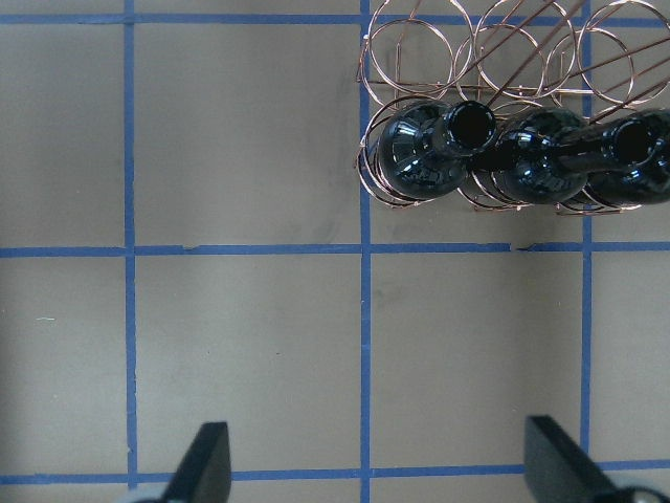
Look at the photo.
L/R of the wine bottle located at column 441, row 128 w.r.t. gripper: right
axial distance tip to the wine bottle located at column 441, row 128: 11.5 centimeters
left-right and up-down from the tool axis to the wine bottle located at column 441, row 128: right 4.4 centimeters, up 11.6 centimeters
